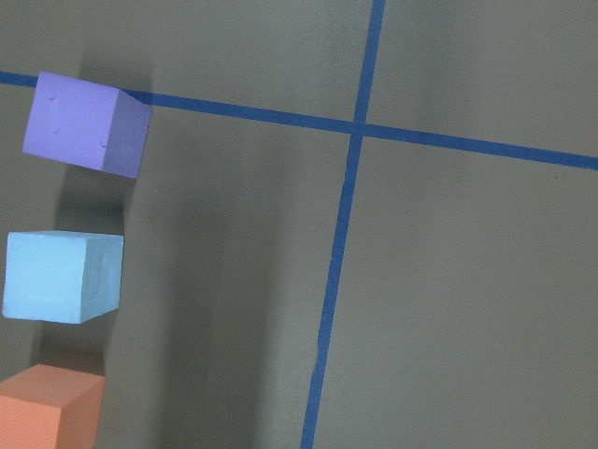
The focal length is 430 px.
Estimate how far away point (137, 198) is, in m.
0.366
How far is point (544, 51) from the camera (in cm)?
34.9
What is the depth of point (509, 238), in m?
0.350
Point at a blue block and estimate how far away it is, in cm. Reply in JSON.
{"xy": [63, 275], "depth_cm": 30.5}
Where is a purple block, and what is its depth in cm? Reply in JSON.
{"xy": [86, 123], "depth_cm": 30.7}
